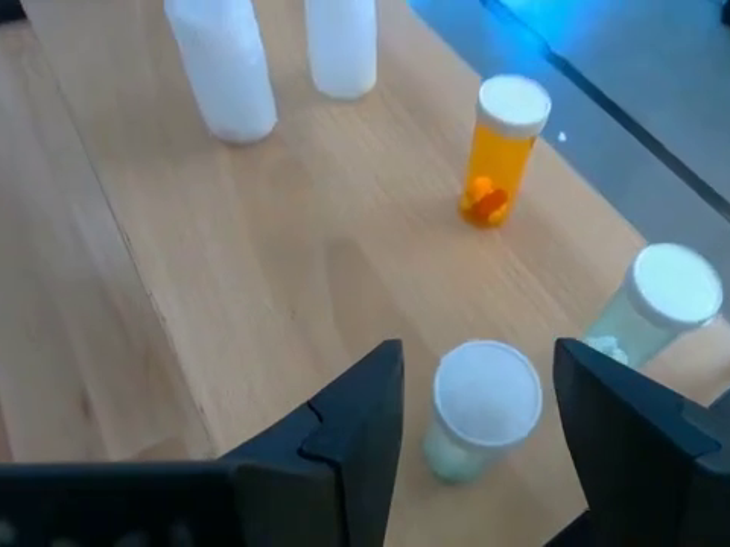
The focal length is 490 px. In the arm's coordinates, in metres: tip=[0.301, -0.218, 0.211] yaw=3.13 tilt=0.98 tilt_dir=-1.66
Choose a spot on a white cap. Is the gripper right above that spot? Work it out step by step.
White cap: pixel (485, 379)
Where the gripper would land: (479, 376)
Error right in the image ≈ 0.002 m
Error up in the image ≈ 0.000 m
Image right, in the arm's axes = (cos(yaw), sin(yaw)) = (cos(3.13), sin(3.13)) = (-1.000, 0.012)
Image up, in the arm's axes = (-sin(yaw), cos(yaw)) = (-0.012, -1.000)
Move = error right × image right + error up × image up = 0.002 × (-1.000, 0.012) + 0.000 × (-0.012, -1.000) = (-0.002, 0.000) m
Goal = tip + move = (0.301, -0.218) + (-0.002, 0.000) = (0.299, -0.218) m
Length of the move = √((-0.002)² + 0.000²) = 0.002 m
Lined up (within 0.02 m)? 0.002 < 0.02, so yes
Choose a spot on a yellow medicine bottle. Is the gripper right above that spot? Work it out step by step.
Yellow medicine bottle: pixel (513, 98)
Where the gripper would land: (479, 376)
Error right in the image ≈ 0.017 m
Error up in the image ≈ 0.105 m
Image right, in the arm's axes = (cos(yaw), sin(yaw)) = (cos(3.13), sin(3.13)) = (-1.000, 0.012)
Image up, in the arm's axes = (-sin(yaw), cos(yaw)) = (-0.012, -1.000)
Move = error right × image right + error up × image up = 0.017 × (-1.000, 0.012) + 0.105 × (-0.012, -1.000) = (-0.018, -0.105) m
Goal = tip + move = (0.301, -0.218) + (-0.018, -0.105) = (0.283, -0.323) m
Length of the move = √((-0.018)² + (-0.105)²) = 0.107 m
Lined up (within 0.02 m)? 0.107 ≥ 0.02, so no
